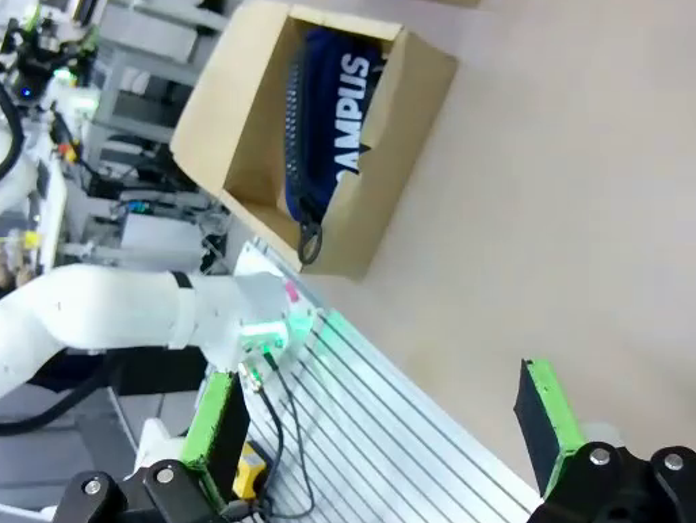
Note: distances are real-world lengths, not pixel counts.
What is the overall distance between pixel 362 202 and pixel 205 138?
230 mm

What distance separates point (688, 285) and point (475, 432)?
219 mm

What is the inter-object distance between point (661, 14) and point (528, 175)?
18.3 cm

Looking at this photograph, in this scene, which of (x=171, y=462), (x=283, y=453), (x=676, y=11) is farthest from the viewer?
(x=283, y=453)

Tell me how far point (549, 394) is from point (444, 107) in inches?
14.56

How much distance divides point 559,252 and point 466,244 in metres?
0.09

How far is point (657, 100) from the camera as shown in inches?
12.32

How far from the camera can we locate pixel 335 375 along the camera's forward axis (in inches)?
27.97

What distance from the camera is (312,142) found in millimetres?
447

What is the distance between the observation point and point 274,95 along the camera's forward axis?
0.53 metres

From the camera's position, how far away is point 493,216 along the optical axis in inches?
16.05

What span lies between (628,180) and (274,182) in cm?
40.2

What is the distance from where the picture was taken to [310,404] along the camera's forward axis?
0.74 meters

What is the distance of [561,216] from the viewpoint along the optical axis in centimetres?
36.8

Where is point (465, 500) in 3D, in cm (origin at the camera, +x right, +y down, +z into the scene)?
(14.8, 30.3, 56.3)

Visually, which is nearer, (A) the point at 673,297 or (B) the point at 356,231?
(A) the point at 673,297

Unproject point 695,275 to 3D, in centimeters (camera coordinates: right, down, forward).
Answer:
(25.2, 1.2, 29.6)

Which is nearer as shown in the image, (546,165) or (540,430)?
(540,430)

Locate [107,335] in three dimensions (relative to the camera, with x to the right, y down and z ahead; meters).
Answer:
(-0.287, 0.089, 0.537)

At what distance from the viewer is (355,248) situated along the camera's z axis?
46.4 cm

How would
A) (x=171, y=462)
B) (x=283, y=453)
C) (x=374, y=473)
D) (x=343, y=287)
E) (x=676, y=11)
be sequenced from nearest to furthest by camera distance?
1. (x=171, y=462)
2. (x=676, y=11)
3. (x=343, y=287)
4. (x=374, y=473)
5. (x=283, y=453)

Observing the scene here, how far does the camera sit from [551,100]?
373mm

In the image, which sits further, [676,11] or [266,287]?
[266,287]
